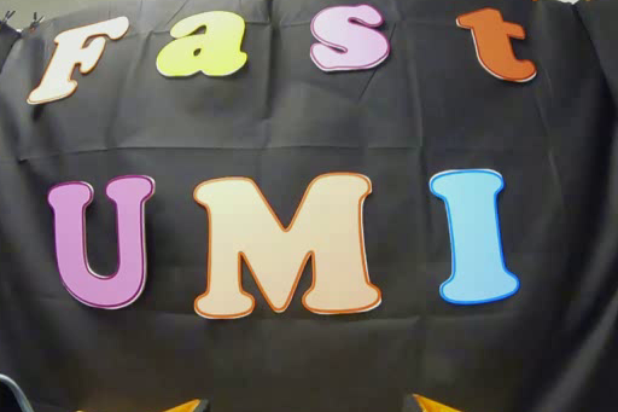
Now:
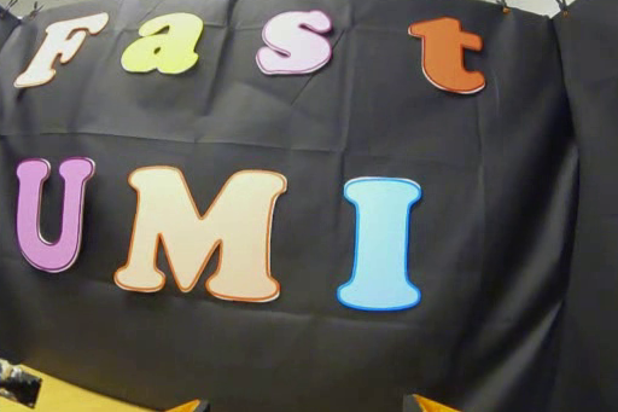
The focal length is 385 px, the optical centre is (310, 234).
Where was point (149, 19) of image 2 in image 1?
[179, 20]
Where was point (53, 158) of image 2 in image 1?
[95, 179]
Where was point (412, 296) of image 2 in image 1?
[511, 284]
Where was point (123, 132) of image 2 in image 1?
[174, 143]
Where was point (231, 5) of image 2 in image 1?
[268, 1]
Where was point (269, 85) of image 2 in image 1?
[330, 82]
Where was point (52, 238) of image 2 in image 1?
[107, 270]
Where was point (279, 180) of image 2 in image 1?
[362, 181]
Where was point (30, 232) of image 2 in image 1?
[77, 266]
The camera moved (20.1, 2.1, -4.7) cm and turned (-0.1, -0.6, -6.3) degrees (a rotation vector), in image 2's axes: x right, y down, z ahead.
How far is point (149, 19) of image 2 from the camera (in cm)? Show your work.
Match in image 1: (179, 20)
Lens distortion: too large to triangulate
Estimated depth ≈ 93.8 cm
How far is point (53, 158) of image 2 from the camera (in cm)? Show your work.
Match in image 1: (95, 179)
Lens distortion: too large to triangulate
Estimated depth ≈ 84.9 cm
